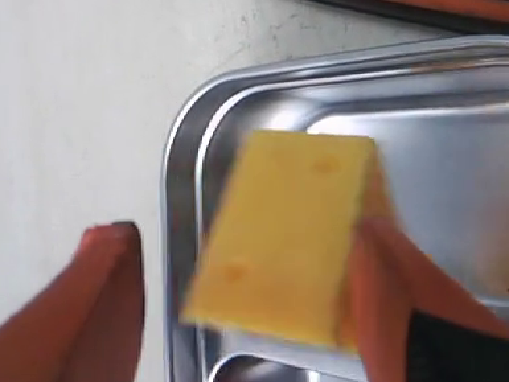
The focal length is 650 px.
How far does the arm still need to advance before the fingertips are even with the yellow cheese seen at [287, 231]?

1.2 centimeters

